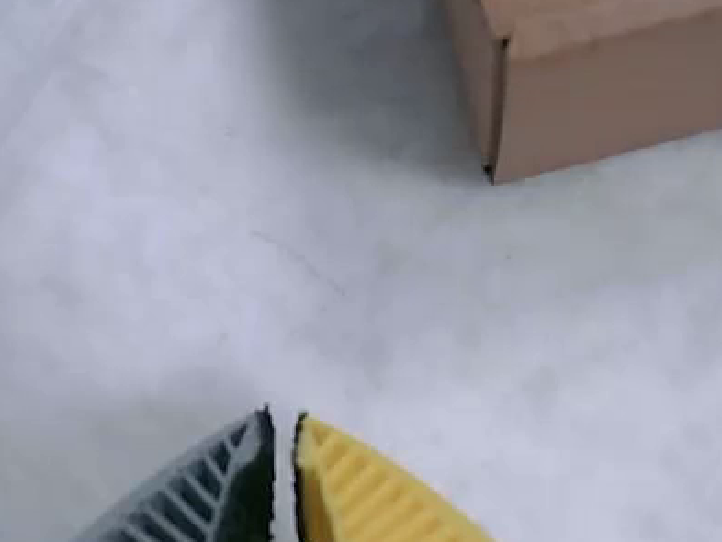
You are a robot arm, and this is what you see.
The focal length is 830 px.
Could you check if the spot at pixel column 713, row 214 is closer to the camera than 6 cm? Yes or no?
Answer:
no
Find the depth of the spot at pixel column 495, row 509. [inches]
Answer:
5.1 in
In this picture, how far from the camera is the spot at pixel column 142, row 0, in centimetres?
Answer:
13.9 cm
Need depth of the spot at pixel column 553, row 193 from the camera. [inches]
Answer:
5.3 in
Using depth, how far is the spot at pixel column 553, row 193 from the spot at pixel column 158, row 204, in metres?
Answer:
0.063 m
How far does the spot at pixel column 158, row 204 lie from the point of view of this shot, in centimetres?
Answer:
13.6 cm
